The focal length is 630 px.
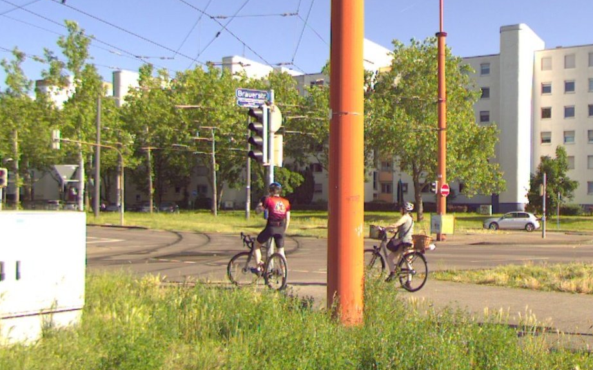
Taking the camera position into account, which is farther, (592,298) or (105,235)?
(105,235)

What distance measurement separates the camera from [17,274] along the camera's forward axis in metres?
7.20

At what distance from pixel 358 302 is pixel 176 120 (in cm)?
5740

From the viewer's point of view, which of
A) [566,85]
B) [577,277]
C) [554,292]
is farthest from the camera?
[566,85]

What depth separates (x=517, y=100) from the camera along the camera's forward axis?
68.0m

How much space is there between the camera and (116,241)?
27.7 m

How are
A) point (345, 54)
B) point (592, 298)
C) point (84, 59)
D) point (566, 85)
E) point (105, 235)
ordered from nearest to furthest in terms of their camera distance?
point (345, 54) → point (592, 298) → point (105, 235) → point (84, 59) → point (566, 85)

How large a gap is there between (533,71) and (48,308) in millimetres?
71716

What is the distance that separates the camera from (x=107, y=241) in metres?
28.0

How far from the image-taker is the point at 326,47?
25.0ft

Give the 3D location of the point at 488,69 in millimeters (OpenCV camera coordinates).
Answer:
(23132, -13331, 74108)

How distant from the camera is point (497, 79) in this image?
2738 inches

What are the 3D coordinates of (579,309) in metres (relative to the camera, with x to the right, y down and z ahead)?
(4.07, 1.73, 8.67)

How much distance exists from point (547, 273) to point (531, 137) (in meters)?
63.3

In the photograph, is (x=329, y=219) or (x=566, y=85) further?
(x=566, y=85)

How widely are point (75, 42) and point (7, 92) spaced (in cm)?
957

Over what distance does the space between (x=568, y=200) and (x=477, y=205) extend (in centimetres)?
945

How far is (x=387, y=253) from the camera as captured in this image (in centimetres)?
1207

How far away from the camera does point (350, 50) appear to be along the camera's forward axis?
25.0ft

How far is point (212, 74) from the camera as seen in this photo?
54537mm

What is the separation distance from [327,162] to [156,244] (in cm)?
1983

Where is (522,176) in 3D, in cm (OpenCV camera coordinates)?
(2528, -95, 6844)

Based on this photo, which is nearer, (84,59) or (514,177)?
(84,59)
